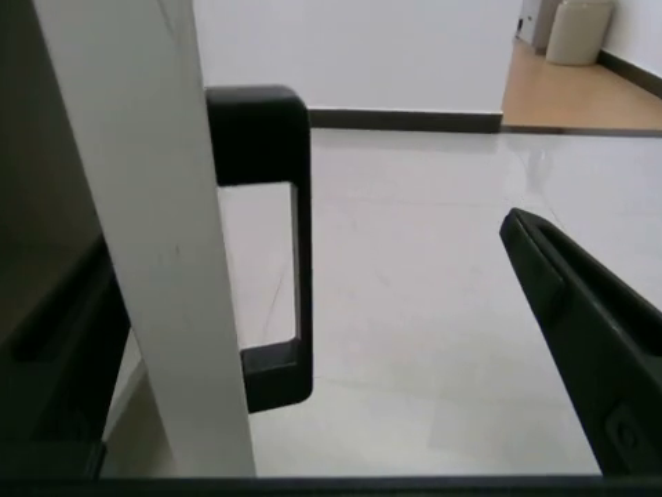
<question>Which has the lower depth value, the spot at pixel x=333, y=135 or the spot at pixel x=624, y=169?</question>
<answer>spot at pixel x=624, y=169</answer>
<question>Are the camera and the spot at pixel x=425, y=25 separated by more than 3 m? Write 1 for yes and 0 for no.</question>
<answer>0</answer>
<question>Where along the depth axis is the spot at pixel x=282, y=57, counting from the camera? [metres] Digits only.</question>
<answer>1.85</answer>
<question>The spot at pixel x=396, y=32 and the spot at pixel x=537, y=57: which of them is farther from the lens?</question>
<answer>spot at pixel x=537, y=57</answer>
<question>Compute the norm of the vector from the spot at pixel x=396, y=32 to the spot at pixel x=624, y=169. [metres] Digits only.</question>
<answer>0.96</answer>
